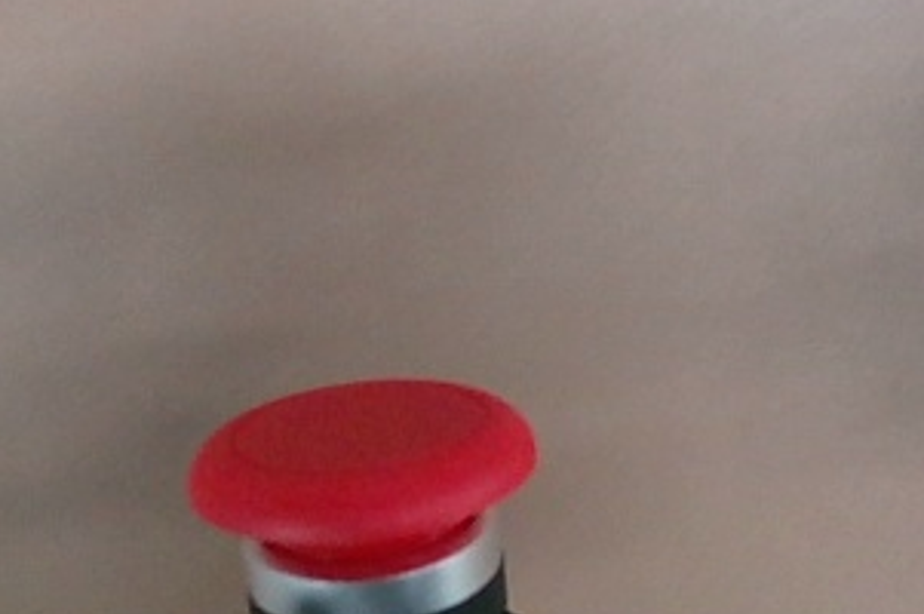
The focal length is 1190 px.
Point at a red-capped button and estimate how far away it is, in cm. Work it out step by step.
Location: (357, 480)
Edge pixels: (191, 480), (523, 480)
Size in pixels = 523 - 191 = 332 px
True size ≈ 3.7 cm
Distance from the camera = focal length · true size / size in pixels = 1190 · 3.7 / 332 = 13.3 cm
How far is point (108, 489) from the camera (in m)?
0.284
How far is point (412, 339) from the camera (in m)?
0.274
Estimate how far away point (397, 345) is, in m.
0.275
